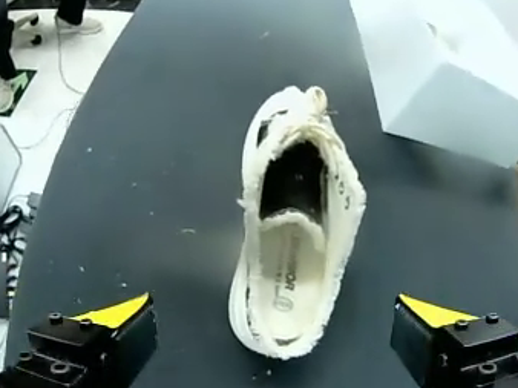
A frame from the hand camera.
**How far from the white insole seen at 291,255 is the shoe seen at 301,201?**
about 0.05 m

**how wide the shoe seen at 301,201 is?**
about 0.08 m

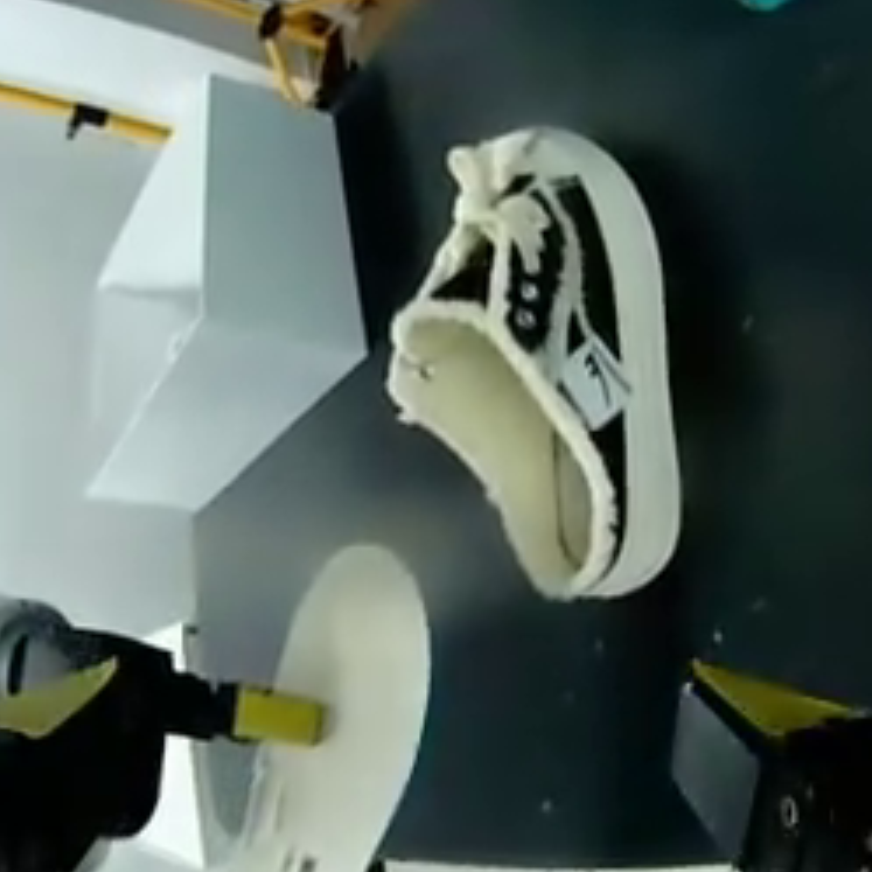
**How far from the sneaker seen at 527,344 is the white shoebox seen at 232,323?**
about 0.28 m

**how wide the sneaker seen at 527,344 is?**
about 0.14 m

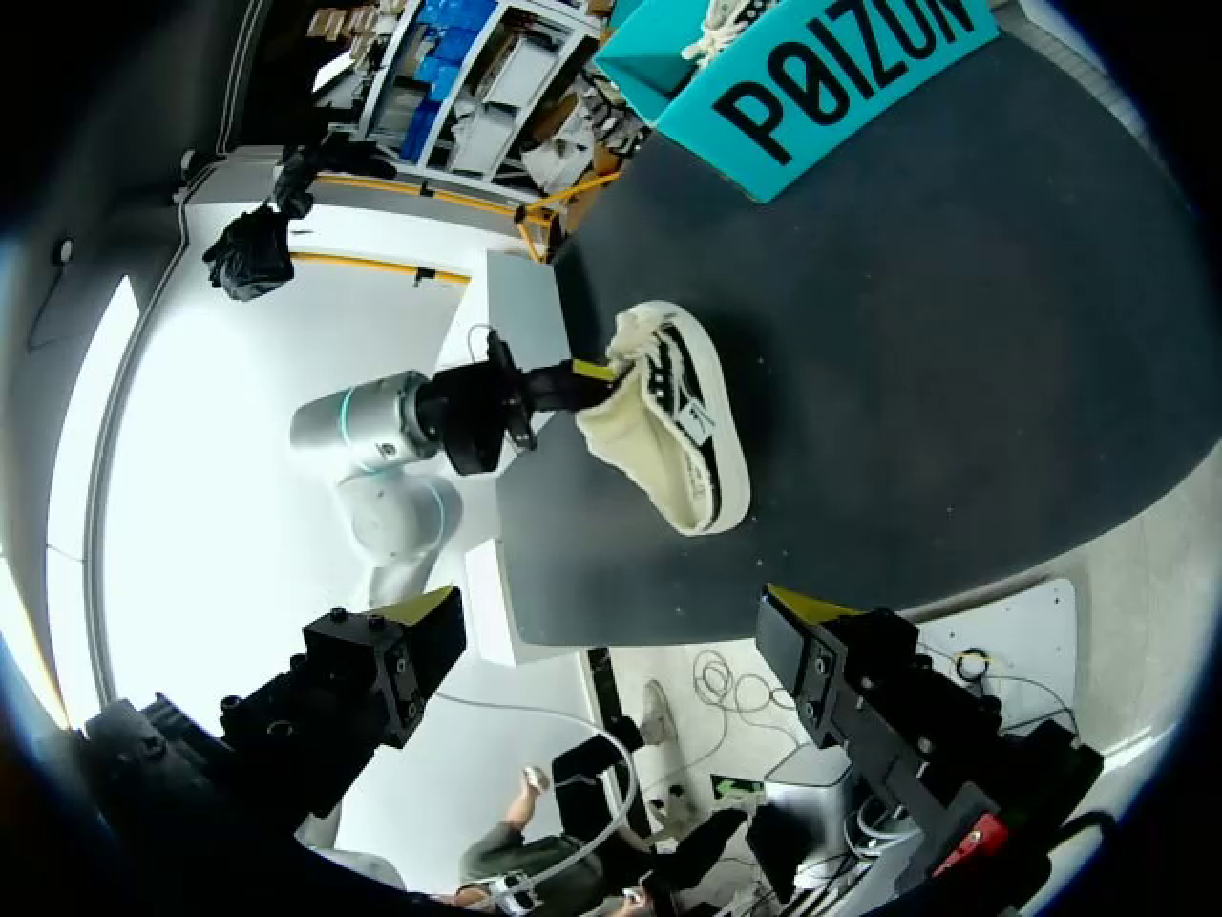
**How far from the shoe seen at 655,726 is the shoebox seen at 778,125?**
about 1.86 m

